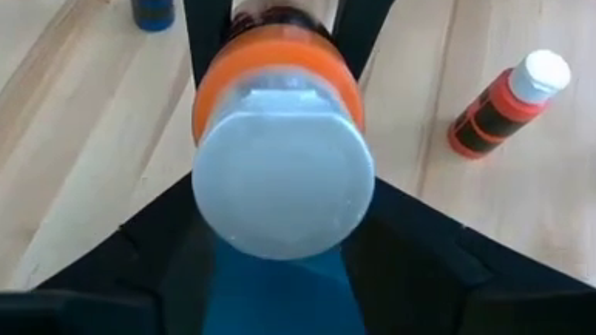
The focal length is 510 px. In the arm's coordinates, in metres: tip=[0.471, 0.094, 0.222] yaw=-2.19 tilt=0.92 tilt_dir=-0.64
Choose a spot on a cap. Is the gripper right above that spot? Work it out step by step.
Cap: at (284, 172)
Spot straight below the gripper: (287, 190)
Gap right in the image: about -0.005 m
Gap up in the image: about -0.012 m, after correcting for the viewing angle (in raw pixels, the point is above the landing spot)
Image right, in the arm's axes = (cos(yaw), sin(yaw)) = (cos(-2.19), sin(-2.19)) = (-0.580, -0.814)
Image up, in the arm's axes = (-sin(yaw), cos(yaw)) = (0.814, -0.580)
Move = gap right * image right + gap up * image up = -0.005 * (-0.580, -0.814) + (-0.012) * (0.814, -0.580) = (-0.007, 0.011) m
Target = tip + move = (0.471, 0.094) + (-0.007, 0.011) = (0.464, 0.105) m
Distance to move = sqrt((-0.007)^2 + 0.011^2) = 0.013 m
Lined up (within 0.02 m)? 0.013 < 0.02, so yes
